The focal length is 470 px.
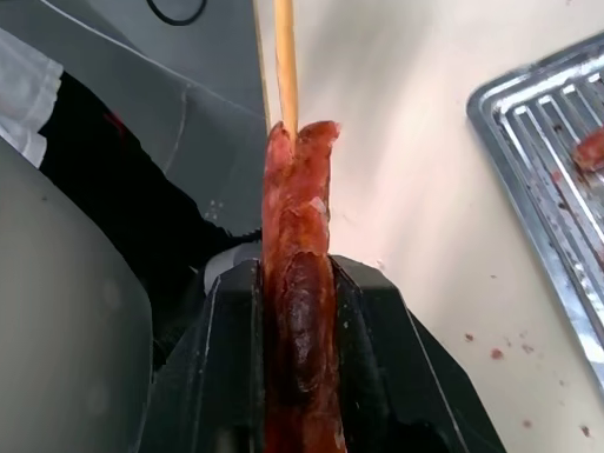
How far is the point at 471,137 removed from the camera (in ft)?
0.921

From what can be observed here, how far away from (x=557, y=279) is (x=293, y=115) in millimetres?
171

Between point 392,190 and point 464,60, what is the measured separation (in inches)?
3.68

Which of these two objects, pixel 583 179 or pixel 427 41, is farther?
pixel 427 41

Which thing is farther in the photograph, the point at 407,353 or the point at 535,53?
the point at 535,53

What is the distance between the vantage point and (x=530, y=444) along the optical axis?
213 millimetres

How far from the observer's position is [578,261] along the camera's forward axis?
0.735ft

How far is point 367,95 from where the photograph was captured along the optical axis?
0.333 m

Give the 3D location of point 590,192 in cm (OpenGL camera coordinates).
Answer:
(13.9, 1.6, -23.2)

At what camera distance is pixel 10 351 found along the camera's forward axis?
191 millimetres

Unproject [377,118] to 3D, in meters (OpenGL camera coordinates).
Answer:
(0.051, 0.074, -0.322)

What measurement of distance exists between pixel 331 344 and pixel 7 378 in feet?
0.570

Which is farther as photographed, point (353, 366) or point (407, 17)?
point (407, 17)

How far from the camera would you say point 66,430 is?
21.5cm

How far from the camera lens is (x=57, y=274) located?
22.8 centimetres

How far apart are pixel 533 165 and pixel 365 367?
216 mm

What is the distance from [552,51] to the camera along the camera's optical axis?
0.270 meters
